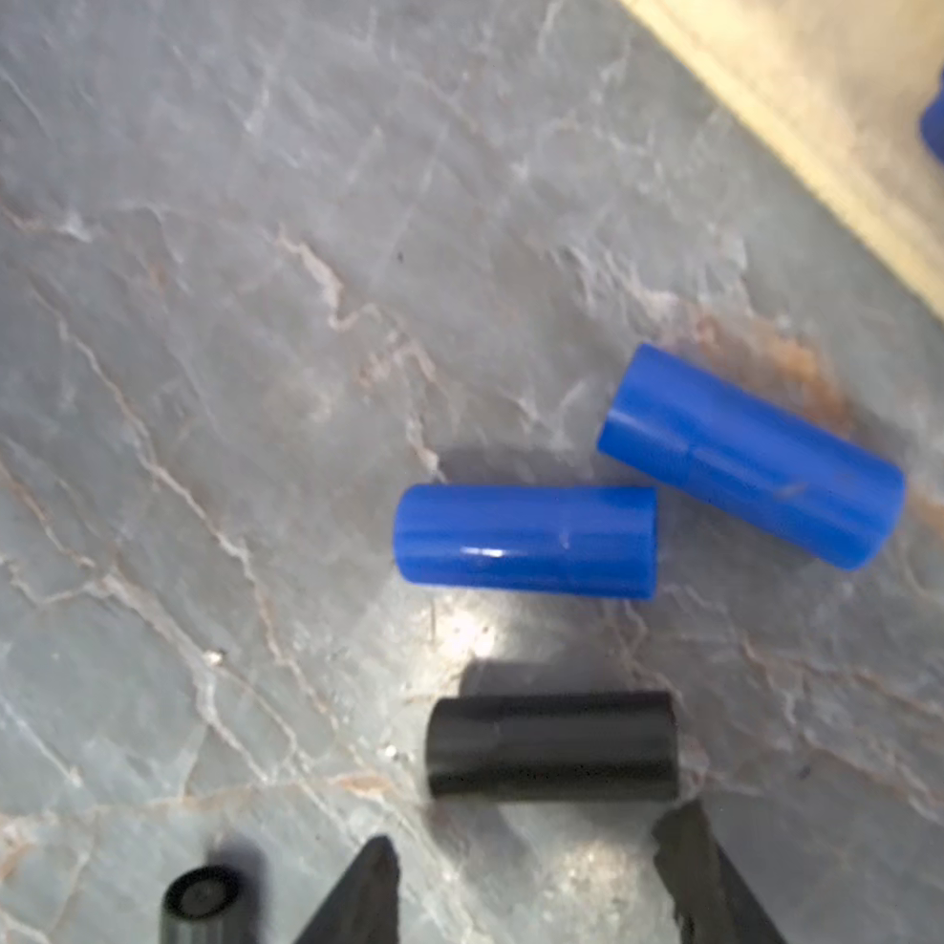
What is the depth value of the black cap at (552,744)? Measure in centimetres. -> about 9.0 cm
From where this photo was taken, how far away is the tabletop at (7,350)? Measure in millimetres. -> about 108 mm
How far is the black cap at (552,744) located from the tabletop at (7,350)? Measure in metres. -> about 0.109 m
